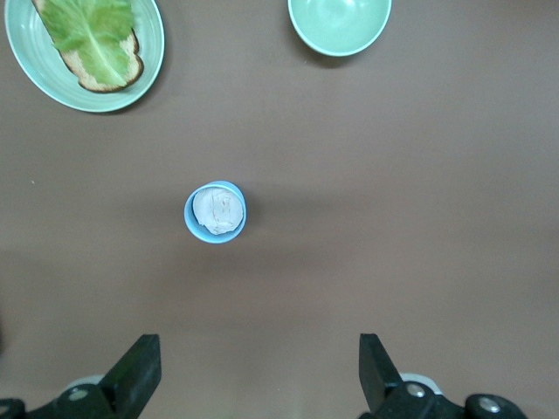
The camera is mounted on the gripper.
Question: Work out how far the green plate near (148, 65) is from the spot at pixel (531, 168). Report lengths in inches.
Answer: 24.4

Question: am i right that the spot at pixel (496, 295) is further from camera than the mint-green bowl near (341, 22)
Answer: yes

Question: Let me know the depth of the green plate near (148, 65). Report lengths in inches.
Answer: 18.7

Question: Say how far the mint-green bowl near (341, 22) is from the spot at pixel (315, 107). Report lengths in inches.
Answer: 4.7

